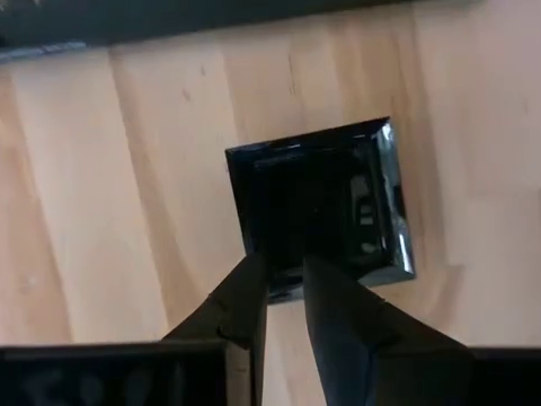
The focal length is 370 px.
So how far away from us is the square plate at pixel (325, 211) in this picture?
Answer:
It's roughly 15 centimeters from the lens.
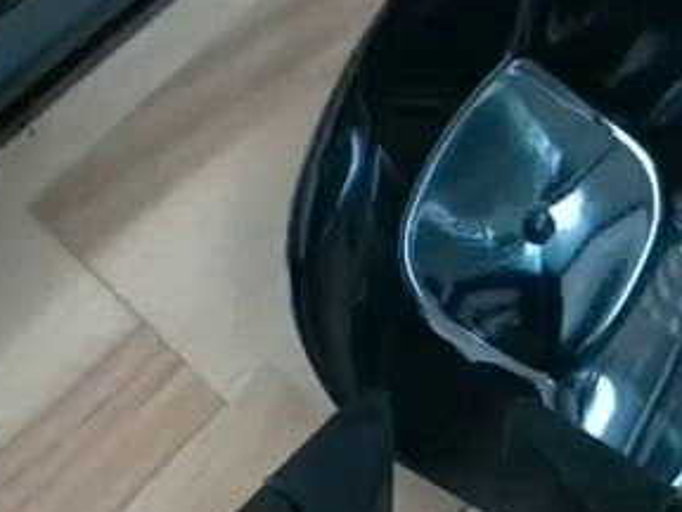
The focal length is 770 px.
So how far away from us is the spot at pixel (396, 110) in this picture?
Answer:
It's roughly 12 centimeters from the lens.
